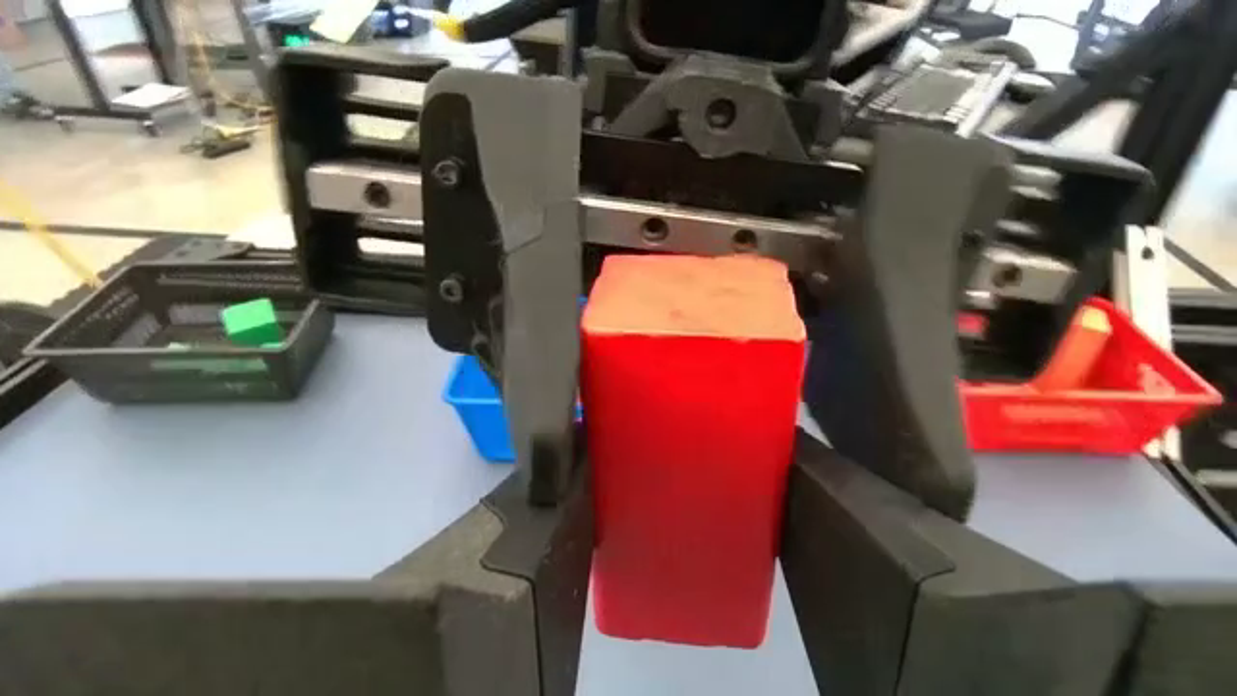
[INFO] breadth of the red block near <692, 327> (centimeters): 2.8
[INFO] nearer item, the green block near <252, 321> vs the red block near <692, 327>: red block
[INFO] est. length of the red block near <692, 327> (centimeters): 6.5
